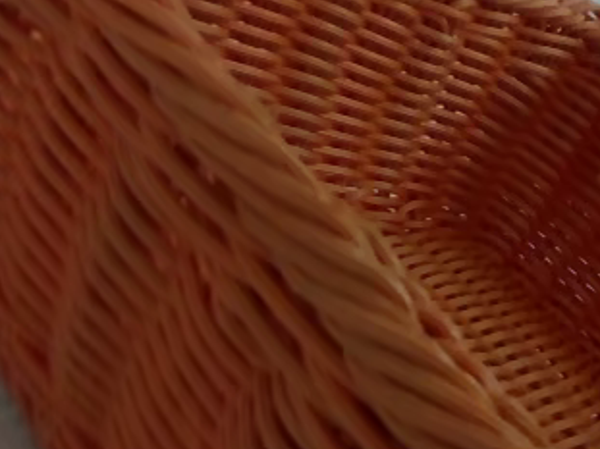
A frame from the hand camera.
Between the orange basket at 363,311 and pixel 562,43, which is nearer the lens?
The orange basket at 363,311.
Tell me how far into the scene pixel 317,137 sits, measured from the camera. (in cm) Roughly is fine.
36 cm.
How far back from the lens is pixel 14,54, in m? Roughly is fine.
0.21 m.
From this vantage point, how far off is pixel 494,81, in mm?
401 mm.
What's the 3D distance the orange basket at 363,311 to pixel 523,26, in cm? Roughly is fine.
27 cm.
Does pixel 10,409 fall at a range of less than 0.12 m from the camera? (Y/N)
N.
